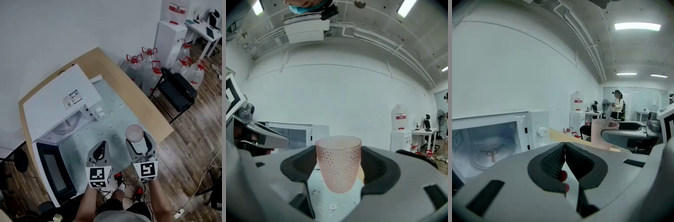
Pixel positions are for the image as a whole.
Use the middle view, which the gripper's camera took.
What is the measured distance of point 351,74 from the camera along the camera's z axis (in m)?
1.122

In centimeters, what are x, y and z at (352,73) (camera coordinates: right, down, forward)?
(29.6, -72.6, 113.2)

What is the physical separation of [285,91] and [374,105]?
1581 mm

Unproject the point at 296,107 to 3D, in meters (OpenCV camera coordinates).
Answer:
(-0.635, -0.060, 0.942)

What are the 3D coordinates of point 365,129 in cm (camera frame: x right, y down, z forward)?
(44.2, 29.9, 96.3)

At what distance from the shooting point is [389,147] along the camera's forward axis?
36.85 inches

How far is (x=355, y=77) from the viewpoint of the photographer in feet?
3.660

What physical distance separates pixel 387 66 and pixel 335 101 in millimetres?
1745

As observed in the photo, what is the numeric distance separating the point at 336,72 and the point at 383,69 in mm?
1183

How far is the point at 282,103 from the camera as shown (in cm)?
93.3

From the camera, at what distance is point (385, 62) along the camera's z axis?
132.8 cm

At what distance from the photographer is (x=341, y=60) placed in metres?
1.172

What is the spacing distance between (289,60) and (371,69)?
183.9 cm

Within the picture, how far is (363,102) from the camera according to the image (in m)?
1.040

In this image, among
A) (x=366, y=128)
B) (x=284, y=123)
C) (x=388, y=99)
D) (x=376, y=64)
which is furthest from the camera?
(x=376, y=64)

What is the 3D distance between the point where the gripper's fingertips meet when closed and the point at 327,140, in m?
0.015

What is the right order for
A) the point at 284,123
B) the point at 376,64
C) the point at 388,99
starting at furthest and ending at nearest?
the point at 376,64 > the point at 388,99 > the point at 284,123

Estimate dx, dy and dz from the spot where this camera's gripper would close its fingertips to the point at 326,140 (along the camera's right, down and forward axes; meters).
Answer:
(-0.016, -0.004, 0.003)

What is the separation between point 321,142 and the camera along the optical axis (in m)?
0.105

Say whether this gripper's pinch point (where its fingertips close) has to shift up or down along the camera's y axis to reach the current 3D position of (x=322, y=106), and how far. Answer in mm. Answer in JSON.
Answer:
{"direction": "up", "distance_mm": 118}

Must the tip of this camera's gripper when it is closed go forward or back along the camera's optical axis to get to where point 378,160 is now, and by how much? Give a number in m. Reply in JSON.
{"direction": "back", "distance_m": 0.055}

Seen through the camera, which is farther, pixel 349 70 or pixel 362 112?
pixel 349 70

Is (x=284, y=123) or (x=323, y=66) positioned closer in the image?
(x=284, y=123)

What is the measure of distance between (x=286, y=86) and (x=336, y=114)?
1018 mm

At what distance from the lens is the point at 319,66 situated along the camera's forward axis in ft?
3.621

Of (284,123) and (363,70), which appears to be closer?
(284,123)

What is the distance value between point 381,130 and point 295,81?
1.740 meters
